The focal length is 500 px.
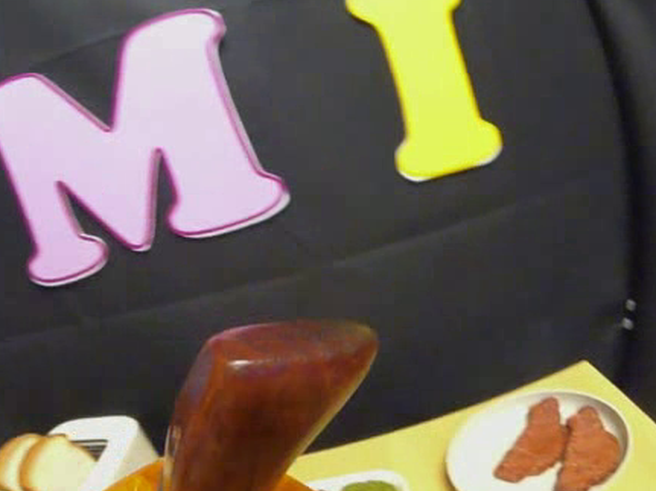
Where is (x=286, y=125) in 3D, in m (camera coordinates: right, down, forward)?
(-0.046, -0.168, 0.588)

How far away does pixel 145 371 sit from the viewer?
614 mm

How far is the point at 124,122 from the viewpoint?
1.762 feet

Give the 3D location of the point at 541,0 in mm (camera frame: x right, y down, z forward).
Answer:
(380, -436, 652)

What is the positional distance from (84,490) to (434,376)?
52.8 cm

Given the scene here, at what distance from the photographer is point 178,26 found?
0.53 metres

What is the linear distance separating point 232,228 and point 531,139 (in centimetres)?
47.2

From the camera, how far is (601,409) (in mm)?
466

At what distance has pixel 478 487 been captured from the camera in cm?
43.8

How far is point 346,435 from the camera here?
0.70 meters

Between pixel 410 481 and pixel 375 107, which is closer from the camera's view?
pixel 410 481

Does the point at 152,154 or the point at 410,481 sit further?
the point at 152,154

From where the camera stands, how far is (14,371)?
566 mm

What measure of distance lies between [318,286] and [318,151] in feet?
0.65

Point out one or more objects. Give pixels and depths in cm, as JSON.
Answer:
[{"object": "dark reddish wooden spoon", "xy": [261, 414], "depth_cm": 7.0}]

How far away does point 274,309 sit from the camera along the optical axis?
63.4 centimetres

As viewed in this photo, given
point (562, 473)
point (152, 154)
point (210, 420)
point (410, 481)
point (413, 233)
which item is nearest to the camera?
point (210, 420)

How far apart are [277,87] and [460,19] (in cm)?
30.4
